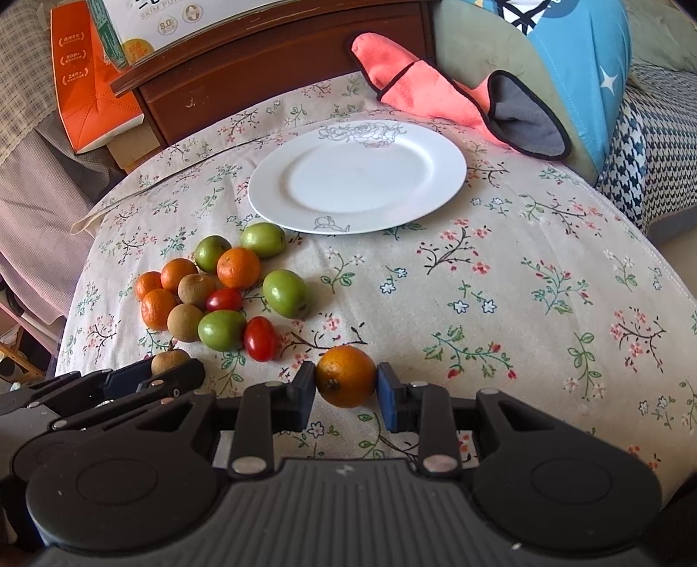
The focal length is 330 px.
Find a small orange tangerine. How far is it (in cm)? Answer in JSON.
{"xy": [346, 375], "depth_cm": 13.1}
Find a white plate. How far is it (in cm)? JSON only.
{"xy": [357, 174], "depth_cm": 29.2}
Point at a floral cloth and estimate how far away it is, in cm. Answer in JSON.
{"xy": [501, 283], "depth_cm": 19.8}
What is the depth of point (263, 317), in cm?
20.1
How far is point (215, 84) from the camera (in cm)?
36.4
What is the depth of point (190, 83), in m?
0.35
